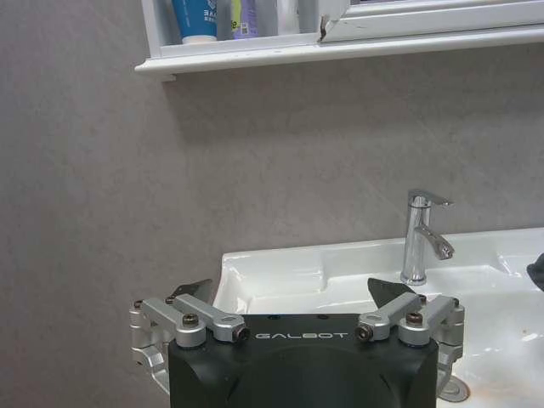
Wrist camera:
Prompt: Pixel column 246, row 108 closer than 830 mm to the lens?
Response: Yes

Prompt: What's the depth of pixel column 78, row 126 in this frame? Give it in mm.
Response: 671 mm

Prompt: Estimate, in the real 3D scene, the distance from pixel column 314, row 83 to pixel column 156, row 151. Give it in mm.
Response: 344 mm

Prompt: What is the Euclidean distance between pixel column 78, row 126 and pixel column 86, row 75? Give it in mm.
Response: 101 mm

